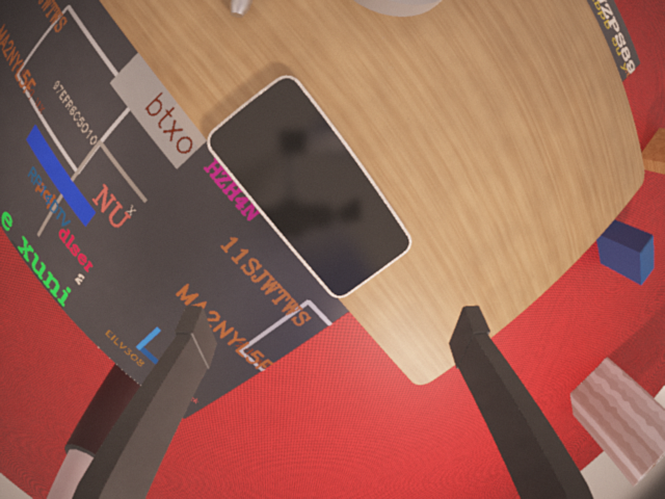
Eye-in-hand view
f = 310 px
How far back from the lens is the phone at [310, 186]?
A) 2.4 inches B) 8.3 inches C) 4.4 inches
B
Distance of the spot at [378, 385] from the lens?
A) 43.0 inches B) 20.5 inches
A
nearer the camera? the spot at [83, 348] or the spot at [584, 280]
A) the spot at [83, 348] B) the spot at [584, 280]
A
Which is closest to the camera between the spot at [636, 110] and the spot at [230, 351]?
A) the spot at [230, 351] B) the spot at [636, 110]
A
